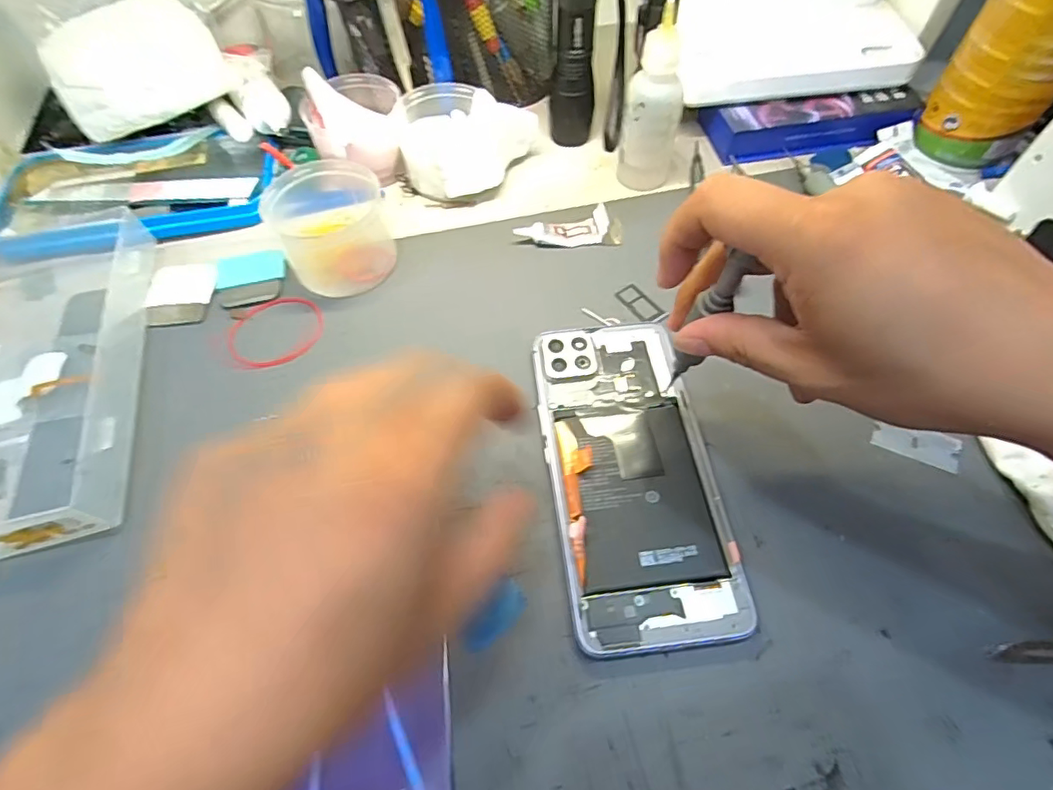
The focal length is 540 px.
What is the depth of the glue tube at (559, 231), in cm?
33.8
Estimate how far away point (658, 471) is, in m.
0.25
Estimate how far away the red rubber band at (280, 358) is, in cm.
30.9
